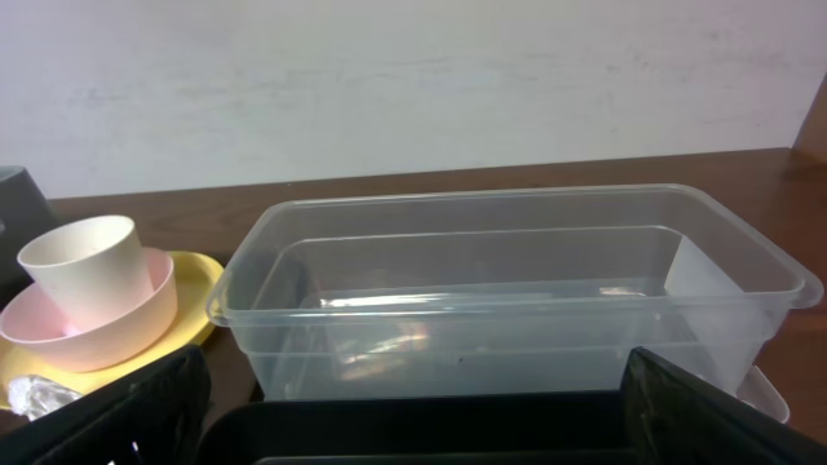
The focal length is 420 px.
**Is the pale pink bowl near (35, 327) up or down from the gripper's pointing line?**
down

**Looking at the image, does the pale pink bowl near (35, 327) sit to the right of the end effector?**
nope

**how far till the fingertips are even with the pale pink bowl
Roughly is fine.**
0.18 metres

